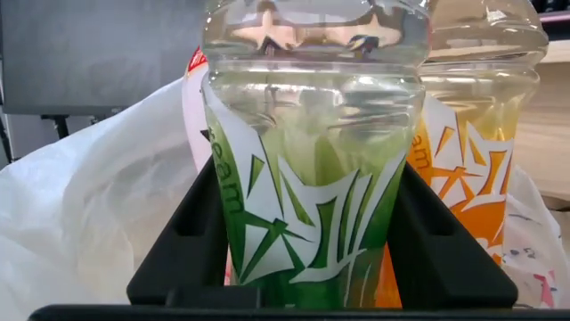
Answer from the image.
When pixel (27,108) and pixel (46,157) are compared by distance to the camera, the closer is pixel (46,157).
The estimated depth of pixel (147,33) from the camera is forty-seven centimetres.
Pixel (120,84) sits forty-nine centimetres from the camera.
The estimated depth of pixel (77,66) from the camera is fifty-one centimetres.
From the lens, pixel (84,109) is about fifty-one centimetres away.
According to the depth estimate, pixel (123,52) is forty-eight centimetres from the camera.
